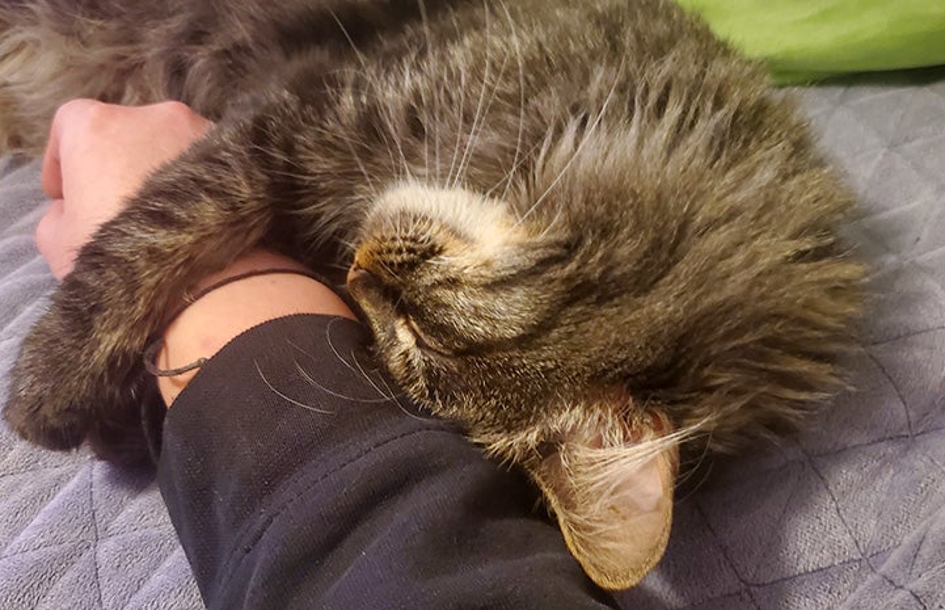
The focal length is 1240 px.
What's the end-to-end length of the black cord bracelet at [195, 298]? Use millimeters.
60 mm
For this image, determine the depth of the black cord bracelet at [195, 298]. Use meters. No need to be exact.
0.41 m
